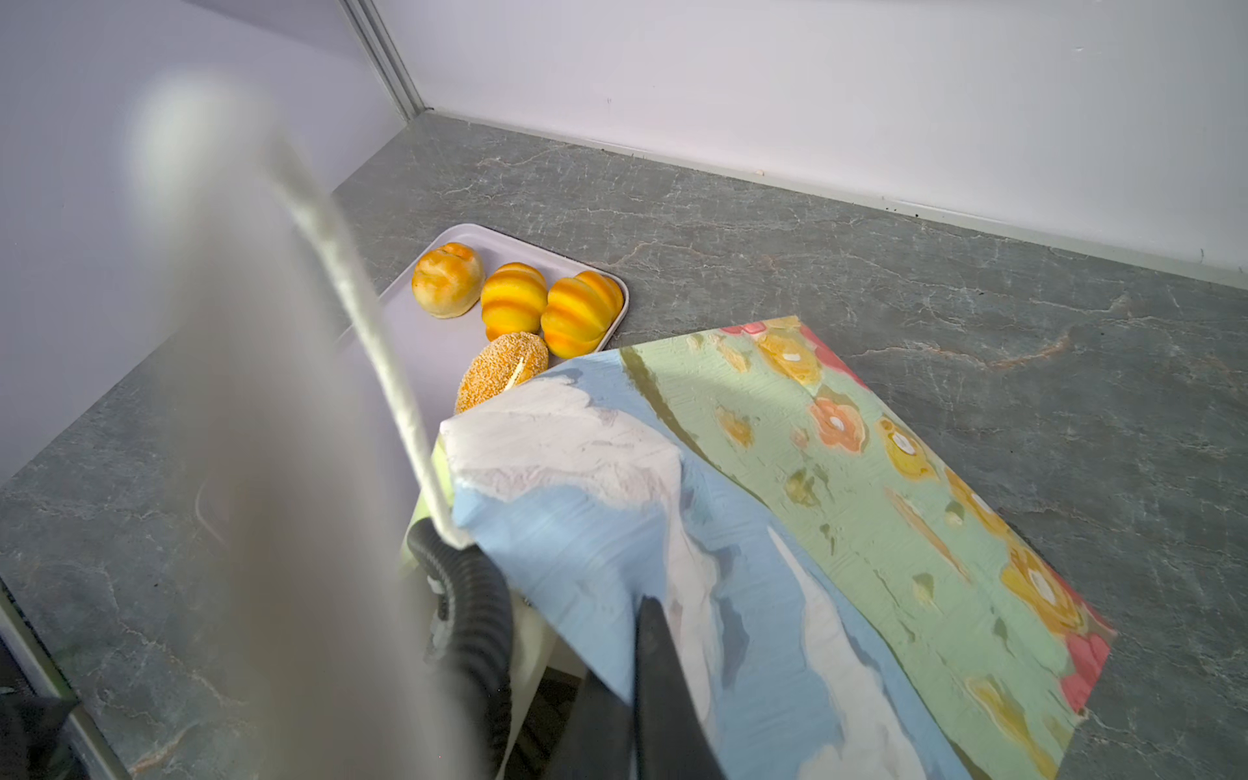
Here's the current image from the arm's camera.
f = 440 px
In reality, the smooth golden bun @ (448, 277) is 74 mm wide.
